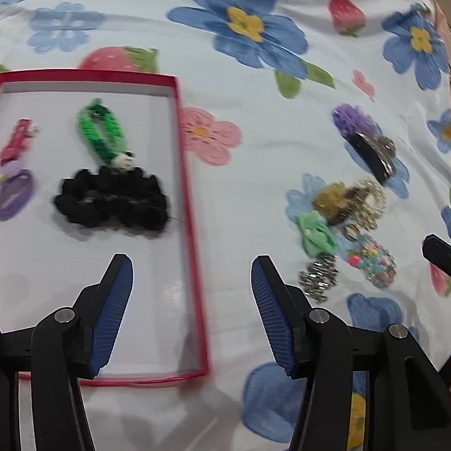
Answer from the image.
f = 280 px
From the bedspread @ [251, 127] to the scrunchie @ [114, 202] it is 19.1 cm.
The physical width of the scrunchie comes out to 4.9 cm.
